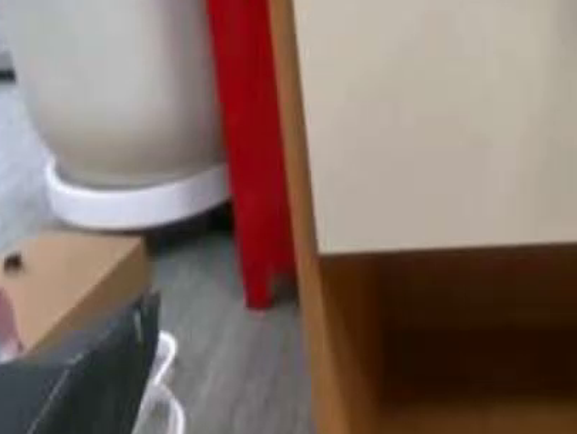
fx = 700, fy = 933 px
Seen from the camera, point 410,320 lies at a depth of 718 millimetres.
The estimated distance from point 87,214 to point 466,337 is 621 millimetres.
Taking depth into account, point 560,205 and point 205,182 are 791 millimetres apart.
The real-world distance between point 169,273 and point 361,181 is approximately 737 millimetres.
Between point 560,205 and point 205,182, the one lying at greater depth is point 205,182.
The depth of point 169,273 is 1052 millimetres.
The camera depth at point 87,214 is 1079 millimetres.
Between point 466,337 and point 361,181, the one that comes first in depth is point 361,181.
